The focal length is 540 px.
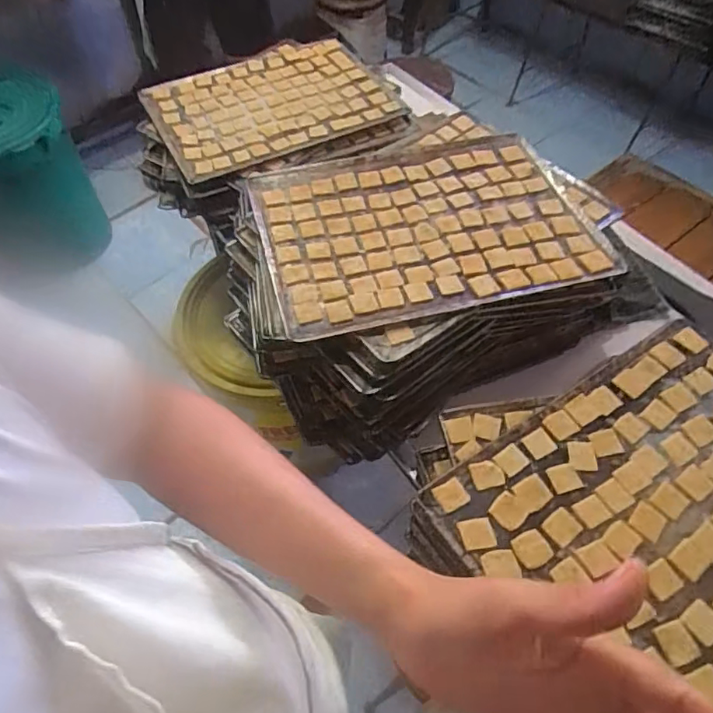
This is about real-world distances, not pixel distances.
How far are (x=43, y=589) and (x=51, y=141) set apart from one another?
2.121 m

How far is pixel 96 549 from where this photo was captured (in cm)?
24.5

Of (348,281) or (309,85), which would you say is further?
(309,85)

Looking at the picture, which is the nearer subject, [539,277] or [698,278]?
[539,277]

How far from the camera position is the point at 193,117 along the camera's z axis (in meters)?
1.063

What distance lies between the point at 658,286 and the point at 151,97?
1.014 meters

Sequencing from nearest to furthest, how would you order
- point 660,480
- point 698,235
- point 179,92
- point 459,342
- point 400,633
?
point 400,633
point 660,480
point 459,342
point 179,92
point 698,235

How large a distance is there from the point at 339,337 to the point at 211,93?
29.56 inches

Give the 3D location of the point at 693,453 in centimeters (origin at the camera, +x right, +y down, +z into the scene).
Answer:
(38.3, 11.1, 63.7)

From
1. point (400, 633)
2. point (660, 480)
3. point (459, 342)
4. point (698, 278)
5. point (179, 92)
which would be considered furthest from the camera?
point (179, 92)

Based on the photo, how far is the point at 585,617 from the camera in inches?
9.40

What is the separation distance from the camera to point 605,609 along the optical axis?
0.773ft

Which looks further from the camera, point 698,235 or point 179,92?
point 698,235

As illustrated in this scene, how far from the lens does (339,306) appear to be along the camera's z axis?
67.4cm

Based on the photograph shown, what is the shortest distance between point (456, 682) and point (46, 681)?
202mm

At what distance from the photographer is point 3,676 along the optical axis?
184mm

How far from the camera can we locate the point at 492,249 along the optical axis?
0.755 metres

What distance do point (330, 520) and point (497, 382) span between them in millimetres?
521

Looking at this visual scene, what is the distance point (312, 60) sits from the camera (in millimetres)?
1160

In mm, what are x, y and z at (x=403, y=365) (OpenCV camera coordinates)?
(56, 10, 652)

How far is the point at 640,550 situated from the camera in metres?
0.571

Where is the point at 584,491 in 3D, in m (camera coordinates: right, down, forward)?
(0.247, 0.147, 0.602)

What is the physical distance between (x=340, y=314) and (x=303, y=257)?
0.359 feet
